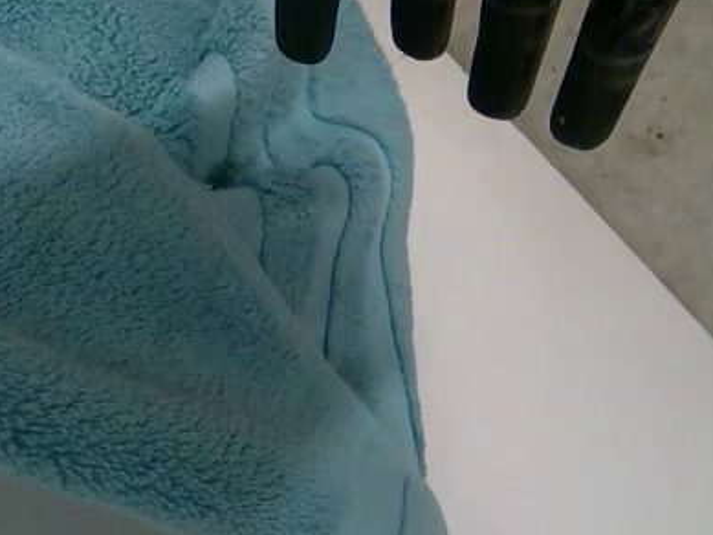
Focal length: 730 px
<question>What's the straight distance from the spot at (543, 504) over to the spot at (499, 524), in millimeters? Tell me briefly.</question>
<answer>A string stretched from the spot at (543, 504) to the spot at (499, 524) would measure 39 millimeters.</answer>
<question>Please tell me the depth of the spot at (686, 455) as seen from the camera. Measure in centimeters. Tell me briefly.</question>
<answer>In camera coordinates, the spot at (686, 455) has a depth of 50.4 centimeters.</answer>
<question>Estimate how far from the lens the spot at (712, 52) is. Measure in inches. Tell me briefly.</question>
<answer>The spot at (712, 52) appears at a camera distance of 23.4 inches.</answer>
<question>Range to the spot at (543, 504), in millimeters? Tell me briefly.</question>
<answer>The spot at (543, 504) is at a depth of 401 millimeters.</answer>
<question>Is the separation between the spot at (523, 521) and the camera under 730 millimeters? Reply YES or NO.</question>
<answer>YES</answer>
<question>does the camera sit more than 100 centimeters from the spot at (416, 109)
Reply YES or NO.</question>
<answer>NO</answer>
